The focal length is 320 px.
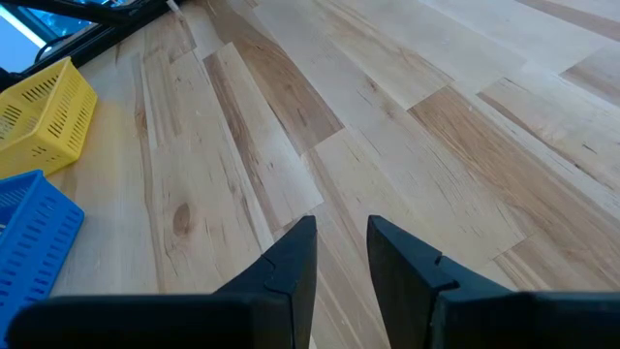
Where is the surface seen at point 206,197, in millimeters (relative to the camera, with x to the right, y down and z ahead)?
(-91, 19, 264)

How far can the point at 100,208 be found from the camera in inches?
12.07

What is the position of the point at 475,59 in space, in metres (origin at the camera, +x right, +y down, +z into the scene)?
(0.123, -0.089, 0.242)

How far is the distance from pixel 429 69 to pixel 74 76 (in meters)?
0.434

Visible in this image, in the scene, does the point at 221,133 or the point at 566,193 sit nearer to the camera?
the point at 566,193

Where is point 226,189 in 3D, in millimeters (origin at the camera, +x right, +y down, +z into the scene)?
(-74, 12, 261)

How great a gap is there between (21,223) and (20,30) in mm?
2108

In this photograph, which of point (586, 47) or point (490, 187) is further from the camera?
point (586, 47)

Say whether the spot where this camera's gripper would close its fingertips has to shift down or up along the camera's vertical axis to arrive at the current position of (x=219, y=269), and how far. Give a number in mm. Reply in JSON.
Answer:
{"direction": "down", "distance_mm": 48}

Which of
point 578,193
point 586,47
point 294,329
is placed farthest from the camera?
point 586,47

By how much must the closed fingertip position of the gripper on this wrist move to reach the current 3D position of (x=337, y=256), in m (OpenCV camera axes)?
(0.003, 0.032, 0.087)

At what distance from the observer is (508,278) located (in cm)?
15.9

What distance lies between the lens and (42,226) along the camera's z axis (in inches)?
10.37

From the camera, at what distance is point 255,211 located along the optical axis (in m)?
0.238

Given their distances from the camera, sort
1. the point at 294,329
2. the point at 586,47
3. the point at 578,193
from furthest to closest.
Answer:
the point at 586,47
the point at 578,193
the point at 294,329

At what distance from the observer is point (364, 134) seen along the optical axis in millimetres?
241

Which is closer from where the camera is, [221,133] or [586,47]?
[586,47]

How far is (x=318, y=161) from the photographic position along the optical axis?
24.3 centimetres

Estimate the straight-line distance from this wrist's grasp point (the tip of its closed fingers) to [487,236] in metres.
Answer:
0.106

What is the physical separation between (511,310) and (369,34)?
1.011 feet

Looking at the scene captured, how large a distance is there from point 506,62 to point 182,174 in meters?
0.282

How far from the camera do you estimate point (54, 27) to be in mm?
1720

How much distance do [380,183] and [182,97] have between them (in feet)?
0.874

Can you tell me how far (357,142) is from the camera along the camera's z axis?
0.783ft

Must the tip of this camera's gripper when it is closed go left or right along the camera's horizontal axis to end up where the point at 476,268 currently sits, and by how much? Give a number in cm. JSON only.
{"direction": "right", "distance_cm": 7.5}

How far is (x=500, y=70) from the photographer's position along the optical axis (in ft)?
0.750

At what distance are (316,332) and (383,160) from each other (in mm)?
118
